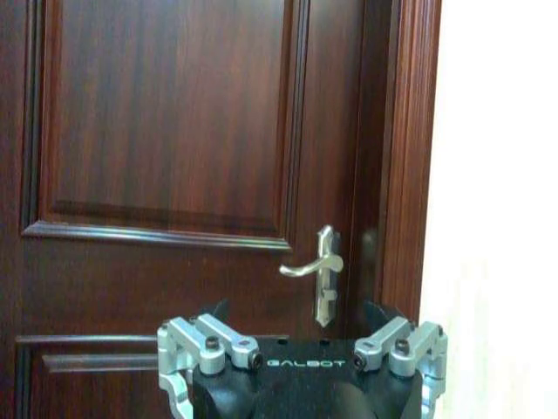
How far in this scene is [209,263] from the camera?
1.665 feet

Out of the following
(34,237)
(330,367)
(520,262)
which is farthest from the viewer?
(520,262)

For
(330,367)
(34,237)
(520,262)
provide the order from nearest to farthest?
(330,367) → (34,237) → (520,262)

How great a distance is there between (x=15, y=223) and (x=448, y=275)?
721 mm

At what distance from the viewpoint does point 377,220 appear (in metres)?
0.480

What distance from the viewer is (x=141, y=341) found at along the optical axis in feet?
1.592

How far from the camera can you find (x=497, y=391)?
0.524 meters

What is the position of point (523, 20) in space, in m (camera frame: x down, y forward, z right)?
(-0.267, 0.523, 0.444)

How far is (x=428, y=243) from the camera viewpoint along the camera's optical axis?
19.26 inches

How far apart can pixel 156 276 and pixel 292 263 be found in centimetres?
24.3

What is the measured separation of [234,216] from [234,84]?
180 millimetres

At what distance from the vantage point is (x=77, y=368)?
1.533 feet

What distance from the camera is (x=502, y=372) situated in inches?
20.71

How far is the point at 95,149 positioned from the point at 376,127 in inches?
18.77

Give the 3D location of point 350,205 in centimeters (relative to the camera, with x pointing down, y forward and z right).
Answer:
(-1.1, 55.1, 13.0)

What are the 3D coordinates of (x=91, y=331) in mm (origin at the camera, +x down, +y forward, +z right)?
(149, 470, -323)

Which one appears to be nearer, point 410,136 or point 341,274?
point 410,136

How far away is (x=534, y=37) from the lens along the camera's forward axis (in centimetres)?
52.9

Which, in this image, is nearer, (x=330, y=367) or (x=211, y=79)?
(x=330, y=367)

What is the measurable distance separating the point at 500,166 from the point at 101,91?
0.708m

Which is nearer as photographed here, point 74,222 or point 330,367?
point 330,367

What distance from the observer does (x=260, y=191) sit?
1.723ft

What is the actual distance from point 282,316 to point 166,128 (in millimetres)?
330
